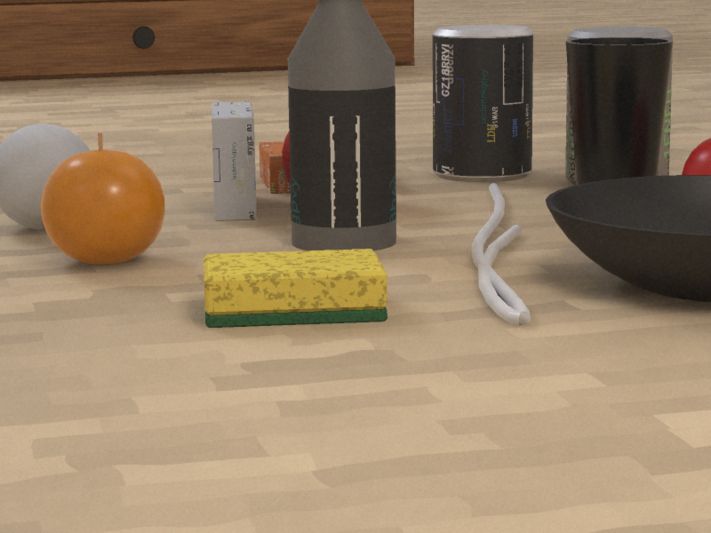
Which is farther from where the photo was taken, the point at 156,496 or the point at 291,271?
the point at 291,271

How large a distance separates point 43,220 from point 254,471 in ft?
1.235

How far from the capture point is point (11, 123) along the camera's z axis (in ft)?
5.191

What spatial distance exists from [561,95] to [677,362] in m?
1.084

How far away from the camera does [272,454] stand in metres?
0.589

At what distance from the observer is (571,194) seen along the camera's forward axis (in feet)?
2.918

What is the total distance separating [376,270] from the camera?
0.777m

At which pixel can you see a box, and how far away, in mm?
(234, 161), 1041 mm

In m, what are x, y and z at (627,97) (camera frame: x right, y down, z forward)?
(0.167, -0.104, 1.002)

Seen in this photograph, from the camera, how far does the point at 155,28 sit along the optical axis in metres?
2.031

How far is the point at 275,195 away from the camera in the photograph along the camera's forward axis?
3.749 ft

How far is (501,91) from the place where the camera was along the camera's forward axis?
117.2cm

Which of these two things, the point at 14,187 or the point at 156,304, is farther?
the point at 14,187

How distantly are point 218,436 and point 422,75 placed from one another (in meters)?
1.438

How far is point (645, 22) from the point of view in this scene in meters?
2.937

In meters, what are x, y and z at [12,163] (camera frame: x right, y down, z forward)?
(-0.209, -0.063, 0.993)

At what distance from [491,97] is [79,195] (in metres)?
0.387

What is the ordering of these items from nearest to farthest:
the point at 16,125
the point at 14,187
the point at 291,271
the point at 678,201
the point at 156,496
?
the point at 156,496 → the point at 291,271 → the point at 678,201 → the point at 14,187 → the point at 16,125
